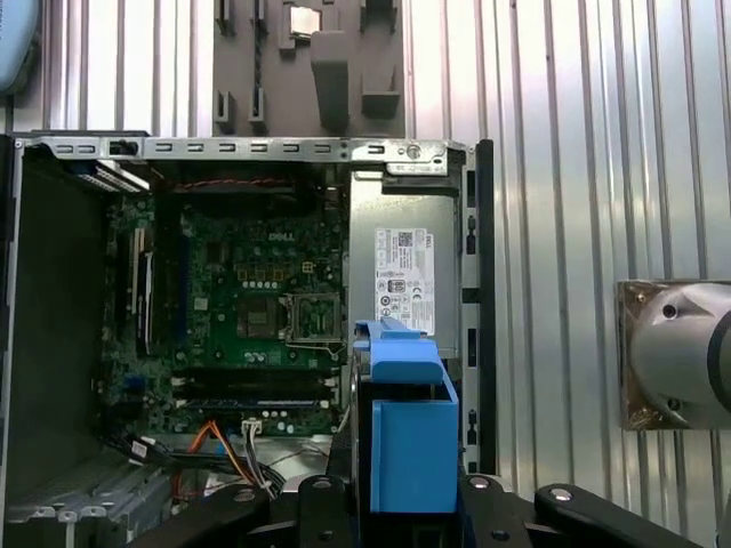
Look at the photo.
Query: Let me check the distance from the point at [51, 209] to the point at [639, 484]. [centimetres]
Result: roughly 62.4 centimetres
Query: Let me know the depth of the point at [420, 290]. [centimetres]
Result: roughly 32.7 centimetres
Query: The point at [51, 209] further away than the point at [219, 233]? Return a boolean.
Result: false
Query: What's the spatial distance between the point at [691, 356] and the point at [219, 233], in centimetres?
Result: roughly 46.5 centimetres
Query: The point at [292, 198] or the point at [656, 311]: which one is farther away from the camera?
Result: the point at [656, 311]
